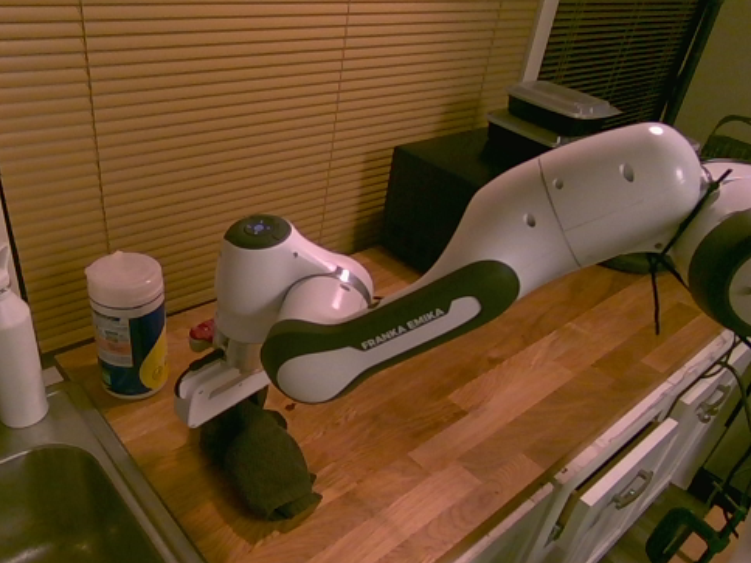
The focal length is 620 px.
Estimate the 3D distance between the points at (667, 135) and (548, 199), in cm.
10.0
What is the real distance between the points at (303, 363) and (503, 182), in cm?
24.7
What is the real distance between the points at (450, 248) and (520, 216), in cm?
6.5
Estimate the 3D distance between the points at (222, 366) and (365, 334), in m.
0.232
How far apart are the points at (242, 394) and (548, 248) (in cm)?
42.0
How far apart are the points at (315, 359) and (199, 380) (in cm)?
19.1
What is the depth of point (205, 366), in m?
0.731
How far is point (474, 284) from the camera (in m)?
0.535
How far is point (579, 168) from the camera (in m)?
0.519
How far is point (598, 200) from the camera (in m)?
0.510
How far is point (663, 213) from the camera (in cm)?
50.5
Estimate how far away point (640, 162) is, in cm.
49.7
